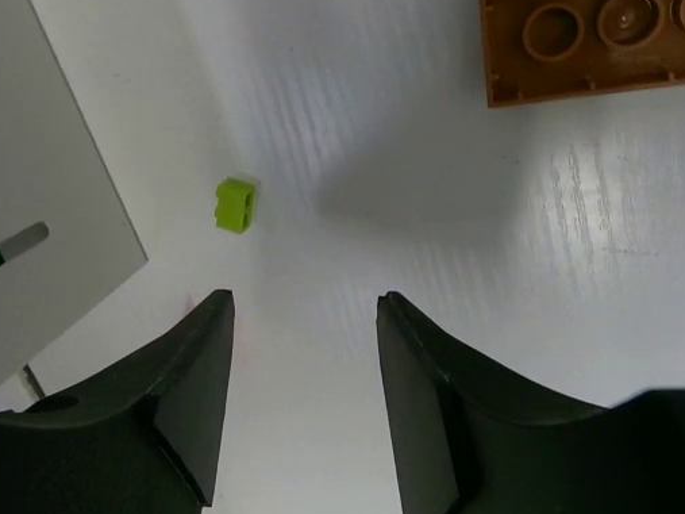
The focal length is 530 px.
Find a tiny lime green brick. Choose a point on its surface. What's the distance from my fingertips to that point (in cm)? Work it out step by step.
Where the fingertips would meet: at (303, 302), depth ≈ 14.9 cm
Tiny lime green brick: at (237, 195), depth ≈ 17.8 cm
Ahead = object depth - fingertip depth = 17.8 - 14.9 = 2.9 cm
Right of the fingertips ≈ -2.3 cm
Down from the fingertips ≈ -3.2 cm
Straight-line distance = sqrt(ahead^2 + right^2 + down^2) = sqrt(2.9^2 + (-2.3)^2 + (-3.2)^2) = 4.9 cm
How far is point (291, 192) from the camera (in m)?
0.177
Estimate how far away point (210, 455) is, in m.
0.113
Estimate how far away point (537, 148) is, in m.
0.146
